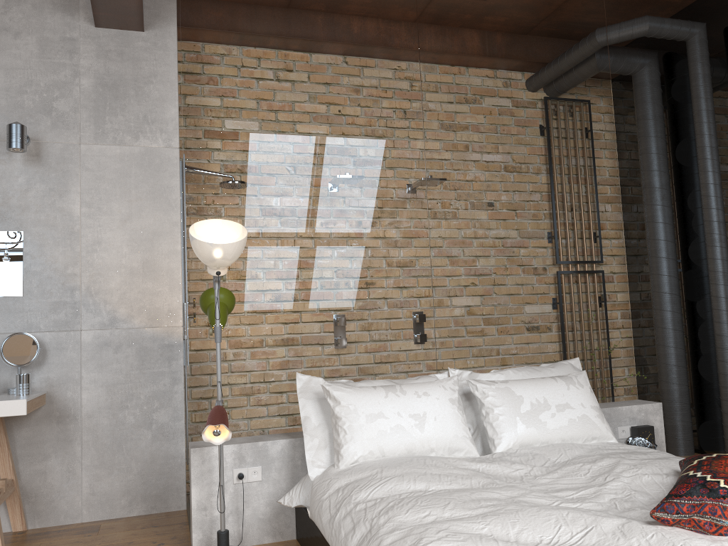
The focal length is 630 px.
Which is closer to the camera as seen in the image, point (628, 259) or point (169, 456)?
point (169, 456)

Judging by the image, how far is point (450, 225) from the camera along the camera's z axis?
3822 millimetres

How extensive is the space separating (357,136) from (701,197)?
8.22 ft

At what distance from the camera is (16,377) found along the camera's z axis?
3.34 metres

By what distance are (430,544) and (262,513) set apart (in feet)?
4.85

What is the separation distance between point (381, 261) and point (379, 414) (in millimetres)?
1022

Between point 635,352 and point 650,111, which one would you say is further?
point 635,352

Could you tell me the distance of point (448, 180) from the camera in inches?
152

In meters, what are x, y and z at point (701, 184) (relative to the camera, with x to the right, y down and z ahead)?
(2.35, -0.62, 4.39)

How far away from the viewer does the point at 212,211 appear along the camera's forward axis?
3.40 meters

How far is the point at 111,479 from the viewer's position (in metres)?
3.69

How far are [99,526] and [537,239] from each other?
10.1 ft

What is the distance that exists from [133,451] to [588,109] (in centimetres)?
362

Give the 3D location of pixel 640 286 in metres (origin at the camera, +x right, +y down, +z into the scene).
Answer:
(2.33, 0.12, 5.30)

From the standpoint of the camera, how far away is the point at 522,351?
3882 mm

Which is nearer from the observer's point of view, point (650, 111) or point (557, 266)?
point (557, 266)

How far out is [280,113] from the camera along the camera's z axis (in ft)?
11.7

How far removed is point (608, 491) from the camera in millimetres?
2353

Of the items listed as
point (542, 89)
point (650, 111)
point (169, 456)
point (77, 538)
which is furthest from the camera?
point (650, 111)

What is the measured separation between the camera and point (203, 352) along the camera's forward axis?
3314mm

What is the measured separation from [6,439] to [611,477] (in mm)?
3124

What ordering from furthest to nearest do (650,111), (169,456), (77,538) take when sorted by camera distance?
1. (650,111)
2. (169,456)
3. (77,538)

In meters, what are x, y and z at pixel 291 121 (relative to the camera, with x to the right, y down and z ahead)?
(-0.41, -0.86, 3.59)
